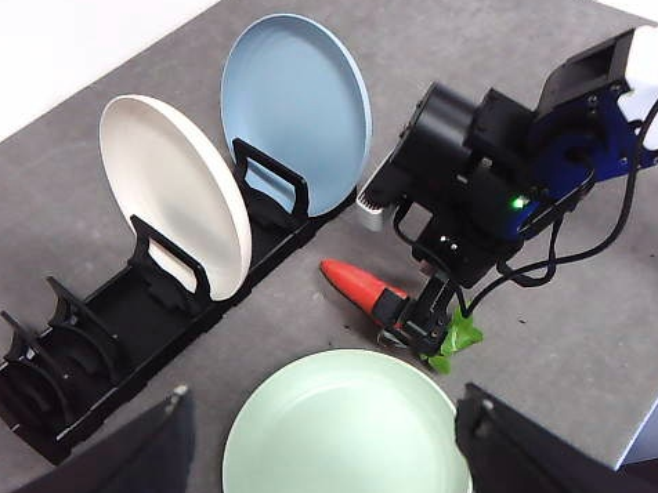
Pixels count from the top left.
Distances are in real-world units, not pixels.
Between pixel x=534, y=479 and pixel x=176, y=261, the distance is 21.8 inches.
The range from the camera to pixel x=498, y=456 is 4.3 inches.
Of pixel x=281, y=149 and pixel x=462, y=420, the more remote from the camera is pixel x=281, y=149.
In this image, the depth of pixel x=534, y=479 is roughly 3.7 inches.
Relative to the camera, pixel x=223, y=310 sits at a depth of 24.4 inches.
The direct distance between pixel x=655, y=321 and pixel x=281, y=149 works out to 16.0 inches.
